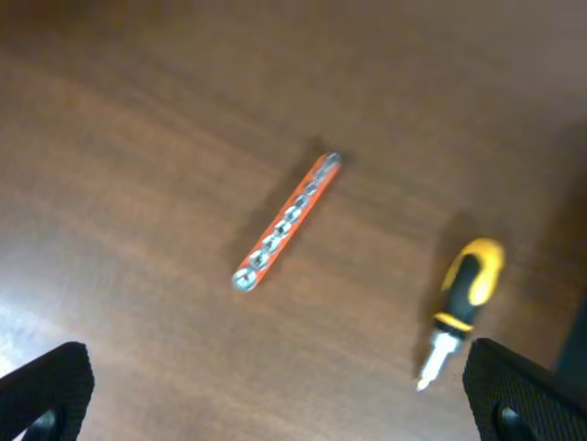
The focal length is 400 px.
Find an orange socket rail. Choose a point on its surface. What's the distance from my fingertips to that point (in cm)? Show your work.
Where the fingertips would meet: at (277, 362), depth ≈ 9.5 cm
Orange socket rail: at (257, 263), depth ≈ 28.7 cm
Ahead = object depth − fingertip depth = 28.7 − 9.5 = 19.2 cm
Right of the fingertips ≈ -1.6 cm
Down from the fingertips ≈ -0.3 cm
Distance = √(ahead² + right² + down²) = √(19.2² + (-1.6)² + (-0.3)²) = 19.3 cm
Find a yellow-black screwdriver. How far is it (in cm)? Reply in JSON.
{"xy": [473, 271], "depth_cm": 28.0}
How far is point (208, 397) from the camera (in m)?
0.295
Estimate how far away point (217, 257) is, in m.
0.304
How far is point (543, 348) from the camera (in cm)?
30.6
